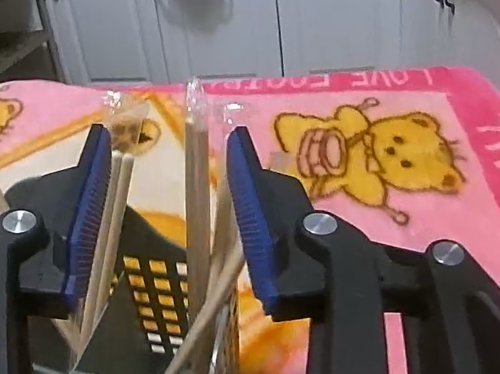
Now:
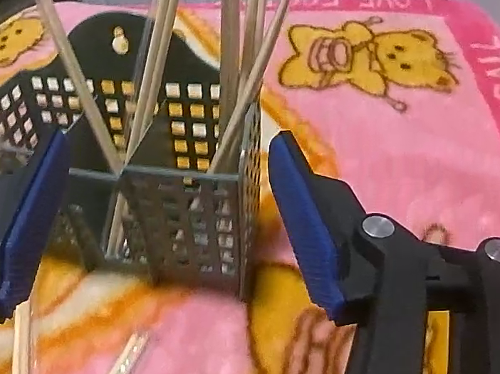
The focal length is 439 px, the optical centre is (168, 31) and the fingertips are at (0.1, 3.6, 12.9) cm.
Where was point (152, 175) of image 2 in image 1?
out of view
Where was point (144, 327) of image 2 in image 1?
out of view
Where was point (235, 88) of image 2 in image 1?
[204, 272]
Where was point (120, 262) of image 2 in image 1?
out of view
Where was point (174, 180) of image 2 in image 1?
out of view
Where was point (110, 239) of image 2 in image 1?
out of view
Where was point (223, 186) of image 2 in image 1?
out of view
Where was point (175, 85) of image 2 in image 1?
[134, 259]
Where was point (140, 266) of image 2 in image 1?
out of view
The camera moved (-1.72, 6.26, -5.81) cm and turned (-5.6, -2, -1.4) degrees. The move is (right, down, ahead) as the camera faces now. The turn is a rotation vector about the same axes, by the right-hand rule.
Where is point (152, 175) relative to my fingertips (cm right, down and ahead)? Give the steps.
In image 1: out of view, so can't triangulate
Depth ≈ 21.1 cm
Right of the camera ≈ -0.8 cm
Down from the camera ≈ 7.2 cm
From the fingertips = (right, down, depth) - fingertips = (-0.8, 7.2, 21.1) - (0.1, 3.6, 12.9) = (-0.9, 3.6, 8.2) cm
Between the fingers? no
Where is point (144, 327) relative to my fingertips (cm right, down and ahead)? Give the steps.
In image 1: out of view, so can't triangulate
Depth ≈ 22.4 cm
Right of the camera ≈ -1.5 cm
Down from the camera ≈ 18.2 cm
From the fingertips = (right, down, depth) - fingertips = (-1.5, 18.2, 22.4) - (0.1, 3.6, 12.9) = (-1.6, 14.6, 9.5) cm
Between the fingers? no
